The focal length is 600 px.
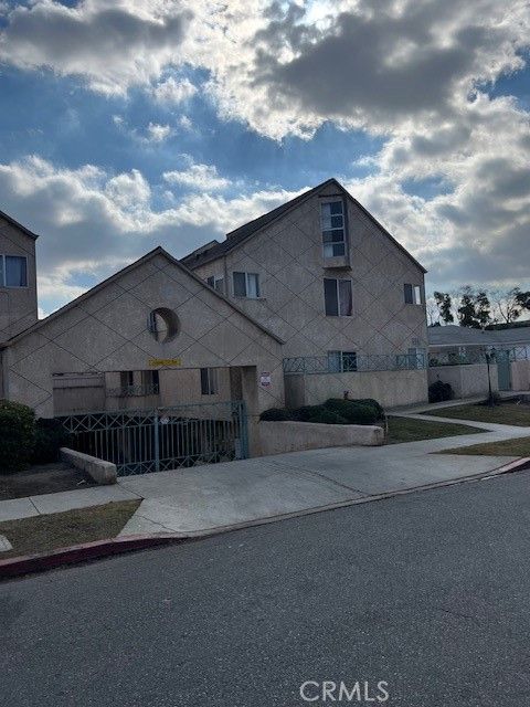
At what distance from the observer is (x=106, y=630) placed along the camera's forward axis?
4.73 metres

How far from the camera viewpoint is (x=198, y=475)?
11.6 meters

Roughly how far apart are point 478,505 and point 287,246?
61.2ft

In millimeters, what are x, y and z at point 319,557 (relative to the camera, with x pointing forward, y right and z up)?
(6375, 583, -2171)

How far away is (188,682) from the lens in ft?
12.5

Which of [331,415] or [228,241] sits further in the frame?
[228,241]

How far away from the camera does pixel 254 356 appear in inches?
731

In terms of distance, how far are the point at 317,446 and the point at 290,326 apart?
9891mm

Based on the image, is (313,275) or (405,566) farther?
(313,275)

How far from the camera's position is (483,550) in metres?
6.29

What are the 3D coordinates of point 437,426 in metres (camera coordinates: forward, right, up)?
(18.81, 5.43, -2.31)

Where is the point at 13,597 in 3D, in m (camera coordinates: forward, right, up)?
(5.79, -2.43, -2.36)

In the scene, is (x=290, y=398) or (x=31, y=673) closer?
(x=31, y=673)

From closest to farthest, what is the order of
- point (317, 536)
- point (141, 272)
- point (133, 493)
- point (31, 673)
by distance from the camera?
point (31, 673) < point (317, 536) < point (133, 493) < point (141, 272)

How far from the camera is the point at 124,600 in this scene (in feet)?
17.9

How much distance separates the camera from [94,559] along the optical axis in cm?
693

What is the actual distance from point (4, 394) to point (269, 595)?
11031 mm

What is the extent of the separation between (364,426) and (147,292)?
688 cm

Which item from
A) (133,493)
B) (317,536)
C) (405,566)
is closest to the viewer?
(405,566)

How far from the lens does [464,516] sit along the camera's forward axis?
7.88 metres

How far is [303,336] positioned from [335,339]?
5.88 ft

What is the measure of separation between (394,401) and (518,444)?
33.8 feet

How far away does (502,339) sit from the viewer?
160 ft
